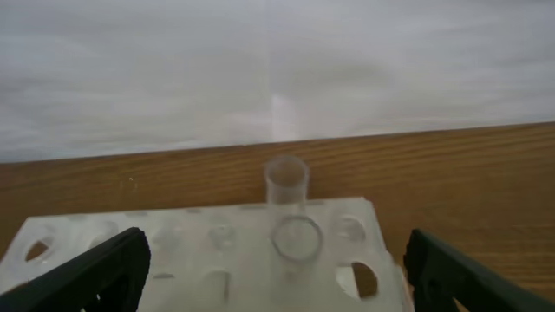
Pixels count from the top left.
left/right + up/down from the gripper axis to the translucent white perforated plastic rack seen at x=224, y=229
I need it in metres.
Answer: 0.037 meters left; 0.058 meters down
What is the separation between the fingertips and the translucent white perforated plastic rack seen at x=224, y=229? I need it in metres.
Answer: 0.099 meters
